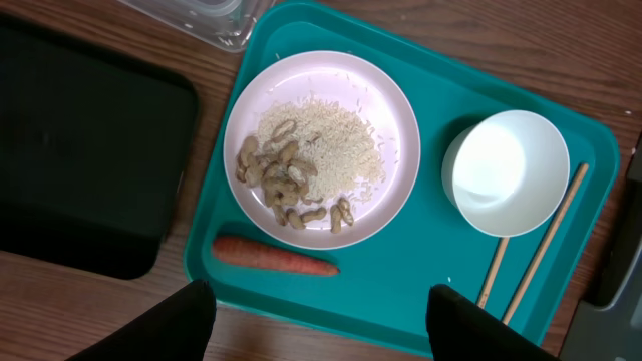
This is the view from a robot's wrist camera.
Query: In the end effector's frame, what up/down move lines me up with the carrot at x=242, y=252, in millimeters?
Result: Move the gripper 123 millimetres down.
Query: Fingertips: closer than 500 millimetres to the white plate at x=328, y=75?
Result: yes
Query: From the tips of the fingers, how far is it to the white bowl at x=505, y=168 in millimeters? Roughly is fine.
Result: It's 324 millimetres.
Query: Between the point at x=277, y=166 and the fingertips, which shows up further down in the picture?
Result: In the picture, the fingertips appear further down.
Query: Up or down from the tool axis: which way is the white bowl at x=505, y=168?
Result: Go down.
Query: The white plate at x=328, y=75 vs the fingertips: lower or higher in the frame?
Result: The white plate at x=328, y=75 is higher in the frame.
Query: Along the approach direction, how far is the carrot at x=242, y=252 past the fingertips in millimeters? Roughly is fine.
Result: 175 millimetres in the pointing direction.
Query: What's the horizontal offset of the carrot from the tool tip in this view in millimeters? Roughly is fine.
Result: 75 millimetres to the left or so.
